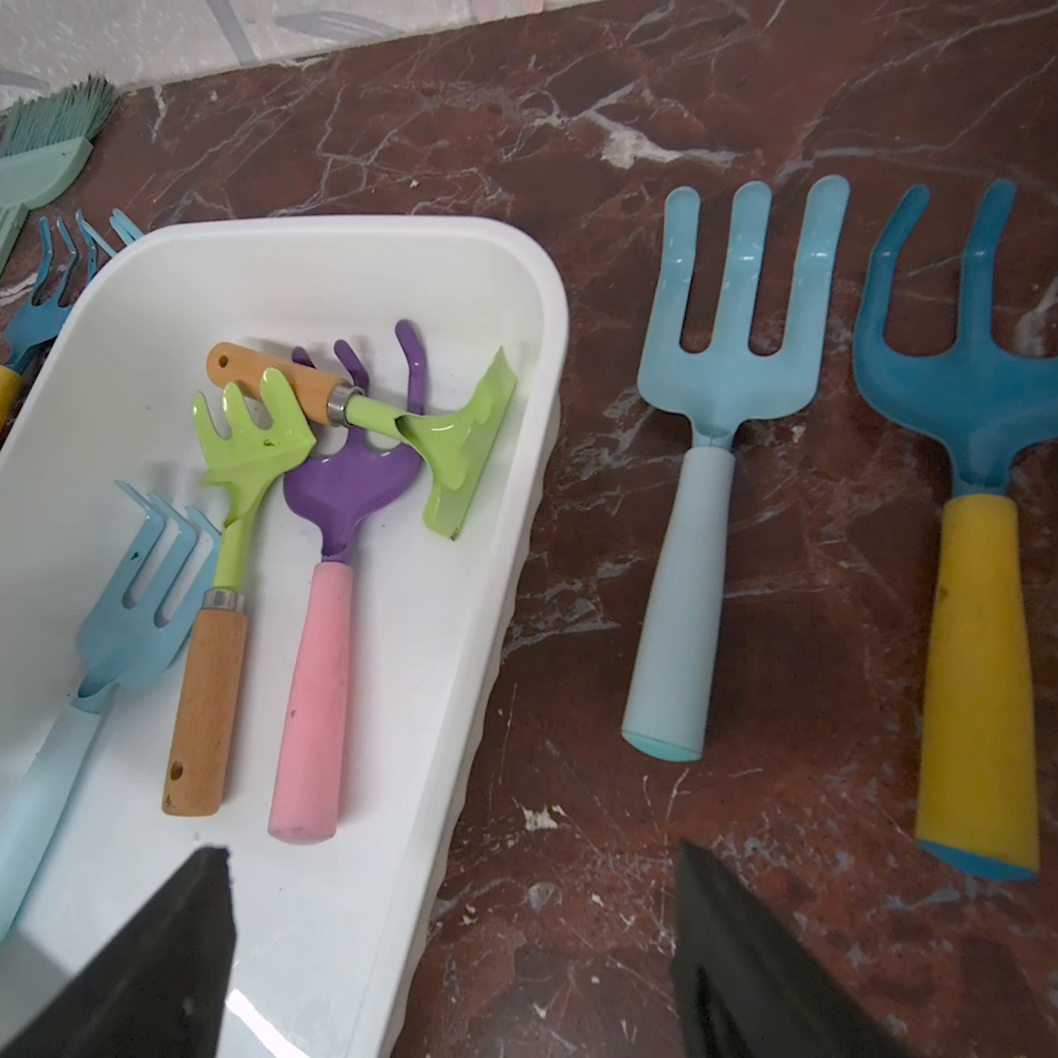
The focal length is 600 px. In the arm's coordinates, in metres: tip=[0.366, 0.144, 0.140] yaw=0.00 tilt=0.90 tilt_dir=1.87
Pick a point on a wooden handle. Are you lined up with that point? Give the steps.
Wooden handle: at (197, 769)
Going straight down, the gripper lands at: (578, 827)
Offset right in the picture ≈ -0.150 m
Offset up in the picture ≈ 0.018 m
Picture right, in the arm's axes = (cos(yaw), sin(yaw)) = (cos(0.00), sin(0.00)) = (1.000, 0.000)
Picture up, in the arm's axes = (-sin(yaw), cos(yaw)) = (0.000, 1.000)
Move = offset right × picture right + offset up × picture up = -0.150 × (1.000, 0.000) + 0.018 × (0.000, 1.000) = (-0.150, 0.018) m
Target = tip + move = (0.366, 0.144) + (-0.150, 0.018) = (0.216, 0.162) m
Distance to move = √((-0.150)² + 0.018²) = 0.151 m
Lined up (within 0.02 m)? 0.151 ≥ 0.02, so no
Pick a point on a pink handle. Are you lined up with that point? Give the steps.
Pink handle: at (315, 733)
Going straight down, the gripper lands at: (578, 827)
Offset right in the picture ≈ -0.094 m
Offset up in the picture ≈ 0.030 m
Picture right, in the arm's axes = (cos(yaw), sin(yaw)) = (cos(0.00), sin(0.00)) = (1.000, 0.000)
Picture up, in the arm's axes = (-sin(yaw), cos(yaw)) = (0.000, 1.000)
Move = offset right × picture right + offset up × picture up = -0.094 × (1.000, 0.000) + 0.030 × (0.000, 1.000) = (-0.094, 0.030) m
Target = tip + move = (0.366, 0.144) + (-0.094, 0.030) = (0.272, 0.174) m
Distance to move = √((-0.094)² + 0.030²) = 0.099 m
Lined up (within 0.02 m)? 0.099 ≥ 0.02, so no
